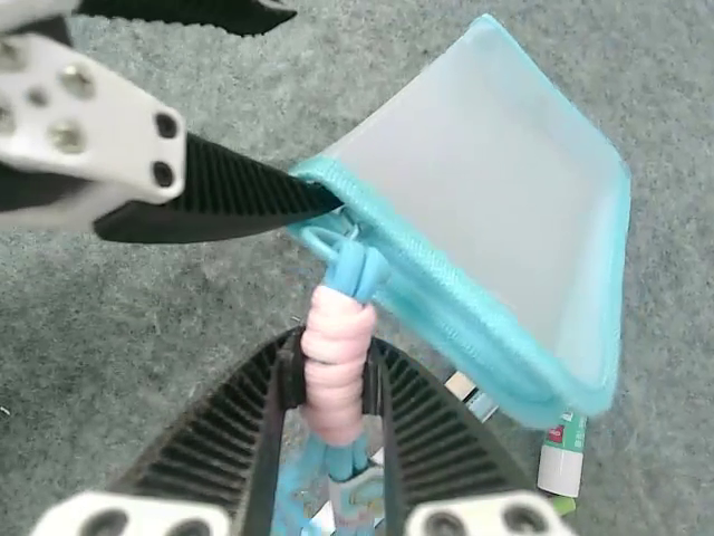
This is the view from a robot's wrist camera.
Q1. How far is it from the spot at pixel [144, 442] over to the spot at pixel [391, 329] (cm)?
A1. About 13 centimetres.

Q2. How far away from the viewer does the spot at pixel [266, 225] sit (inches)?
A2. About 6 inches.

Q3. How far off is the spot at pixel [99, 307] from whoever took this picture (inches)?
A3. About 10 inches.

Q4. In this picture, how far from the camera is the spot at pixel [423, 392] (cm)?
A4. About 11 centimetres.

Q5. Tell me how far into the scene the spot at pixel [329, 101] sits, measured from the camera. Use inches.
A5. About 11 inches.

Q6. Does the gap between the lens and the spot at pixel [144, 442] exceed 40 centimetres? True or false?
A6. False.

